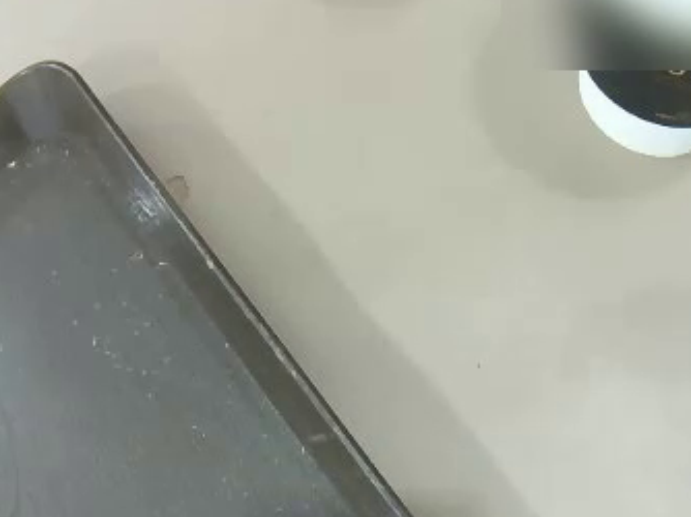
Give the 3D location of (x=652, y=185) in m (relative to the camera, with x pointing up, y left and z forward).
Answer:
(0.029, -0.114, 0.263)

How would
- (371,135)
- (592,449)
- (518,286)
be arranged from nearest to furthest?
(592,449) < (518,286) < (371,135)

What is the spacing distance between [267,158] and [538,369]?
5.22 inches

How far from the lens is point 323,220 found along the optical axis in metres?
0.284

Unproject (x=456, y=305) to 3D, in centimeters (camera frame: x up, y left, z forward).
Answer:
(-1.6, -4.0, 26.6)

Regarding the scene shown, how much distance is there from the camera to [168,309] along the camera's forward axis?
0.940 feet

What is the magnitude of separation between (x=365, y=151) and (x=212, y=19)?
0.099 meters

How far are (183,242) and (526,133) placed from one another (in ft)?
0.443

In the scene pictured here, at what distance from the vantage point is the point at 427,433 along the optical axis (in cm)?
25.5

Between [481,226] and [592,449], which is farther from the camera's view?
[481,226]

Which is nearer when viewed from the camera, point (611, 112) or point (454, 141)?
point (611, 112)

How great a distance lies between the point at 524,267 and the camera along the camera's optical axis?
264 millimetres

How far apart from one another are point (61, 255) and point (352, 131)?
0.434ft

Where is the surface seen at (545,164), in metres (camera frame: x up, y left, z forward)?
(0.036, -0.075, 0.273)

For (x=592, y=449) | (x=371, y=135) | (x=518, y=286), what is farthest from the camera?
(x=371, y=135)

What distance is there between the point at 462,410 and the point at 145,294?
13.1 centimetres

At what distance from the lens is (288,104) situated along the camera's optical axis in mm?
302

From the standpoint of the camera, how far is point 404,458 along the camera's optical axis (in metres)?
0.254

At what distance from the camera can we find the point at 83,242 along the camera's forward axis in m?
0.302

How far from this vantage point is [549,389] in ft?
0.822

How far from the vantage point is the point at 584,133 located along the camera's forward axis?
10.78 inches

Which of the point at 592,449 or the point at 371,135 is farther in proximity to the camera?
the point at 371,135

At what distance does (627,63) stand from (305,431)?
0.163 m
